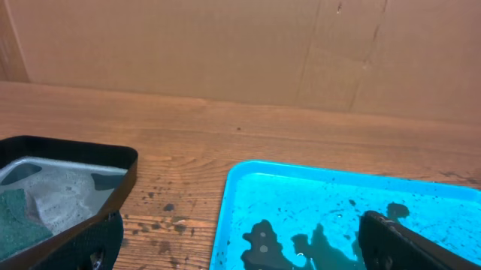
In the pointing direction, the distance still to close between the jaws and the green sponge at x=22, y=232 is 0.093 m.
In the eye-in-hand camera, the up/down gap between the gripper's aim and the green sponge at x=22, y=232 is 0.110 m down.
